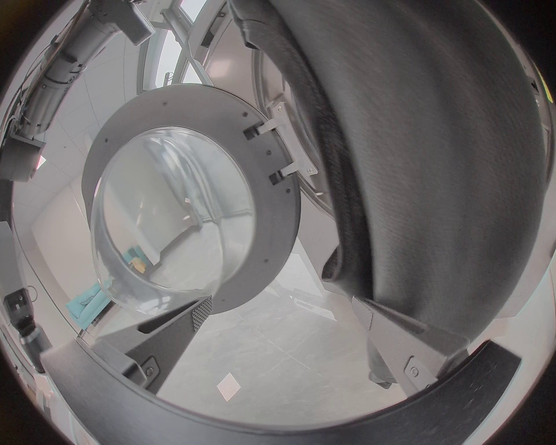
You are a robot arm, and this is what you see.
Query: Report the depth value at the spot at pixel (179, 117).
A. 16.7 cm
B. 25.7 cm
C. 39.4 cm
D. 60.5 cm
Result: A
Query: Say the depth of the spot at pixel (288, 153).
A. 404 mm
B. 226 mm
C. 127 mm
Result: B
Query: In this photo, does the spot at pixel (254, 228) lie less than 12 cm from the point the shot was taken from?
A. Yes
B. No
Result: B
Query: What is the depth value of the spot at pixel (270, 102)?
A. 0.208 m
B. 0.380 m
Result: A
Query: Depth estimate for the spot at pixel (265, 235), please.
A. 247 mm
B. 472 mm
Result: A
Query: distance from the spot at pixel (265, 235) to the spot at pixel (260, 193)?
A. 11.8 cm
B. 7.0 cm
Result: B
